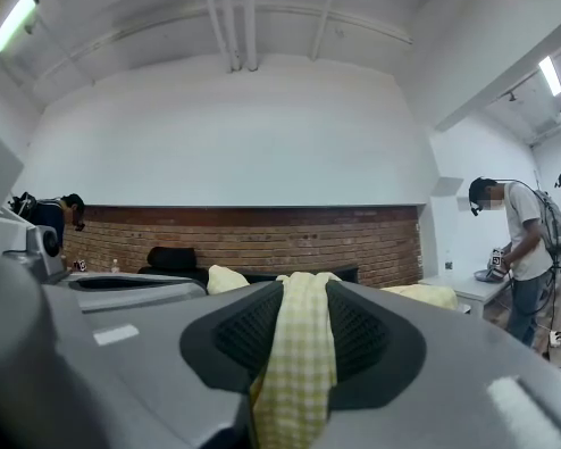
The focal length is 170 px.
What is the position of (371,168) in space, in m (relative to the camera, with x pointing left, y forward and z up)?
(-0.764, 1.254, 0.459)

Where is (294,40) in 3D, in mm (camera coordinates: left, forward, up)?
(-64, 1135, 1817)

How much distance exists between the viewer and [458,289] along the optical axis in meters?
0.738

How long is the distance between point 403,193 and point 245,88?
173.2 centimetres

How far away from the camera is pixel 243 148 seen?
1.242 m

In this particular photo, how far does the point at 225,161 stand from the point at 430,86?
2.038 metres

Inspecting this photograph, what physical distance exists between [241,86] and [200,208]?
113.9cm

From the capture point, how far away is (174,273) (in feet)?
3.818

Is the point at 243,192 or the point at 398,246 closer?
the point at 243,192

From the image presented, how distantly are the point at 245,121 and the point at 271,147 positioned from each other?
0.332 metres

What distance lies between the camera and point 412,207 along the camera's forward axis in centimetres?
136.5

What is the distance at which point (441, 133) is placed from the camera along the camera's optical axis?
1.076 m

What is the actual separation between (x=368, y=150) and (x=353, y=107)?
0.474 metres

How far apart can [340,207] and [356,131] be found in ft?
2.328

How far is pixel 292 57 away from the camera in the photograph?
51.30 inches

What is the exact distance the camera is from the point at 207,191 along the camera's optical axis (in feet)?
4.015

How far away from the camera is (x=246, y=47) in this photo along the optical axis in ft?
3.391

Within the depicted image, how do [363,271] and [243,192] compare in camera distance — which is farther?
[363,271]

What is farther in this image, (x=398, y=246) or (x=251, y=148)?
(x=398, y=246)

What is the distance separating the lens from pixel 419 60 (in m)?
0.910

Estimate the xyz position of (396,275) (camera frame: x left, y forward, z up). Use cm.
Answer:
(-103.5, 133.7, -50.2)
